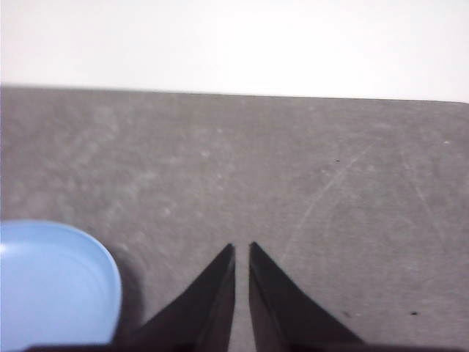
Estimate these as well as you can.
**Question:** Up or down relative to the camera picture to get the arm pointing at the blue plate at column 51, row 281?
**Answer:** To be aimed dead at the blue plate at column 51, row 281, I should move in my camera view down.

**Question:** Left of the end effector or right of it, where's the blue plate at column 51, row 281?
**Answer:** To center on the blue plate at column 51, row 281, the arm must translate left.

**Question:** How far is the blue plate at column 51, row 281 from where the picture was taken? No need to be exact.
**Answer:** In this image, the depth of the blue plate at column 51, row 281 is roughly 26 centimetres.

